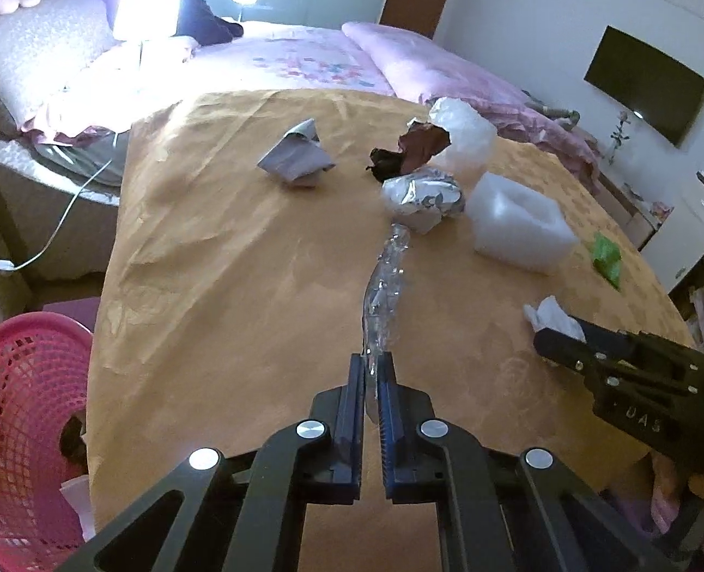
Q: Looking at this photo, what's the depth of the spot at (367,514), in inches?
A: That's 4.4 inches.
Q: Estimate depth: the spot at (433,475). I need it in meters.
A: 0.066 meters.
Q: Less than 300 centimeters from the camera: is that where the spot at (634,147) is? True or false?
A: true
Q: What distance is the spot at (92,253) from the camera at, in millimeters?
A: Its depth is about 693 millimeters.
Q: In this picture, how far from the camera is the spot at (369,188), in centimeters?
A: Close to 26.0 centimeters.
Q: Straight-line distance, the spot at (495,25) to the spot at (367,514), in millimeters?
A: Around 3872 millimeters.
